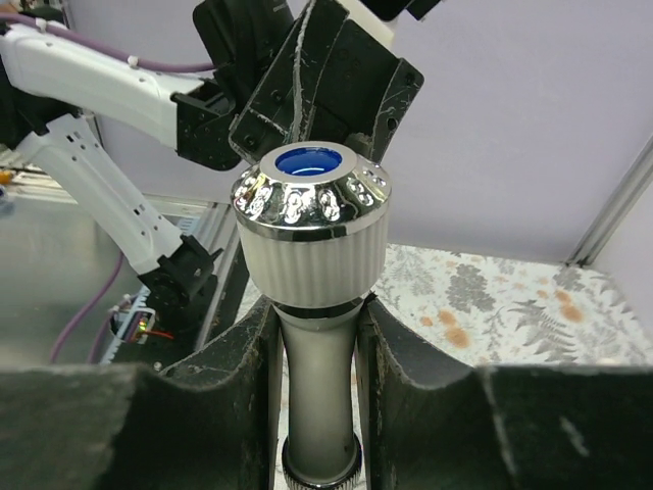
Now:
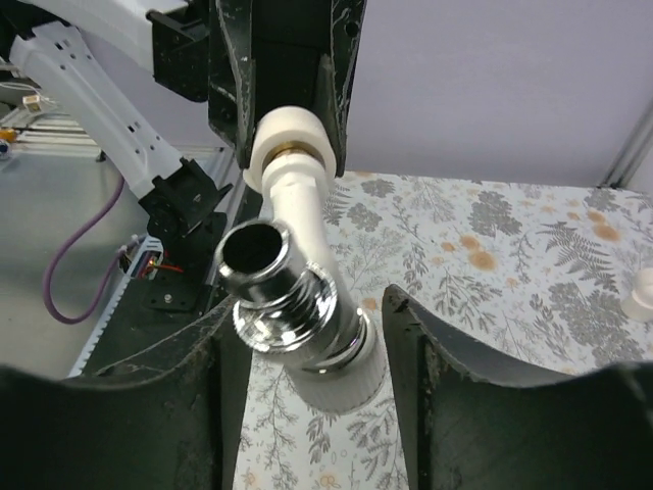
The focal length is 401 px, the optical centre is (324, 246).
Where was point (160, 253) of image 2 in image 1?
[151, 315]
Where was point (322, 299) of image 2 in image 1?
moved
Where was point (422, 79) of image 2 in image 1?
[410, 158]
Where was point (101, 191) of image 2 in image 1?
[93, 247]
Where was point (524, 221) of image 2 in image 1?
[498, 297]
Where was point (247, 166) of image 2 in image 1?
moved
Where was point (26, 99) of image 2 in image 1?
hidden
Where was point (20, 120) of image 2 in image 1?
[16, 160]
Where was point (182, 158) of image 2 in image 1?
[182, 235]
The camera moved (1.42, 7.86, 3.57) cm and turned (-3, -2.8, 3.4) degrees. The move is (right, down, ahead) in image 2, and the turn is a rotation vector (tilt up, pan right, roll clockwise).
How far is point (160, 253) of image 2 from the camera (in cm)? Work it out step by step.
In image 1: (151, 315)
Lens distortion: small
Corrected for the turn = (151, 315) rotated by (3, 2.8, -3.4) degrees = (179, 302)
Shift in y = 302 - 253 = 49 px
Pixels from centre = 302 - 246 = 56 px
Depth = (focal length × move down - pixels from centre × move ahead) / shift = (401 × 7.86 - 56 × 3.57) / 49 = (3151.86 - 199.92) / 49 = 2951.94 / 49 = 60.2 cm
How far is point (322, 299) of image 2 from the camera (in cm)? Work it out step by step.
In image 1: it moved, so can't triangulate
Depth by eye ≈ 9.9 cm
